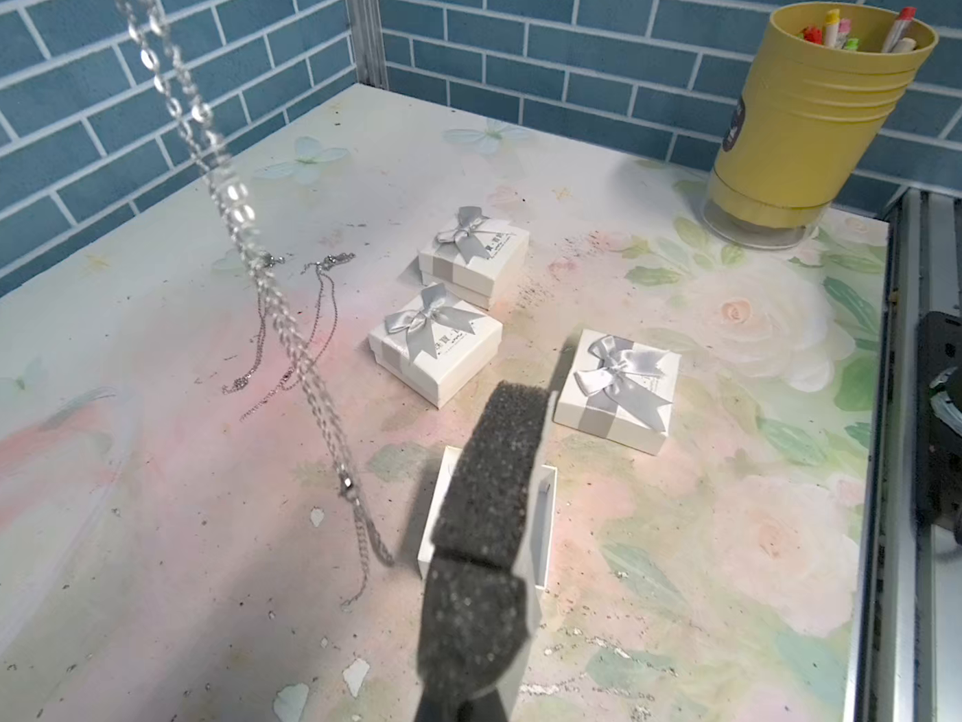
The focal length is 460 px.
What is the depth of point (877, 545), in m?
0.292
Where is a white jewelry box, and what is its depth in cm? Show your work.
Location: (594, 414)
Edges: (567, 376), (673, 406)
Apparent size = sqrt((673 - 567)**2 + (406 - 376)**2) = 110 px
True size ~ 7.3 cm
Distance = focal length * true size / apparent size = 460 * 7.3 / 110 = 30.5 cm
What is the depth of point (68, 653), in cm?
25.4
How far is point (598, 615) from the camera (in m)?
0.263
